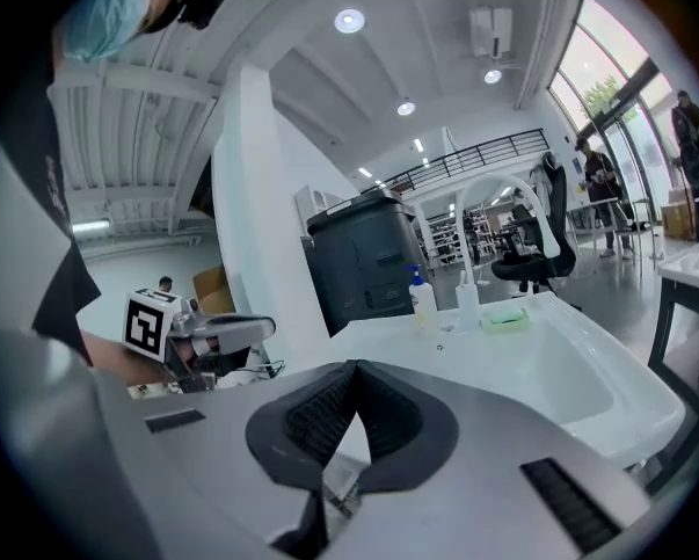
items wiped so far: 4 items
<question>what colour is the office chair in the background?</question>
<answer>the office chair is black.</answer>
<question>In three-dimensional space, how far apart are the white faucet at (468, 300) and the surface at (223, 201)?</question>
<answer>Approximately 1943 mm.</answer>
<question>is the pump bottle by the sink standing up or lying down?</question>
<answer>it's standing upright.</answer>
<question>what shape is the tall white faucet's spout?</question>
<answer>it's curved, arching over like an upside-down u.</answer>
<question>how far away is the white faucet at (468, 300) from the camera in this shot</question>
<answer>Close to 395 mm.</answer>
<question>Give me the depth of the surface at (428, 186).</question>
<answer>It's about 4652 mm away.</answer>
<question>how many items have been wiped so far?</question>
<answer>4 items</answer>
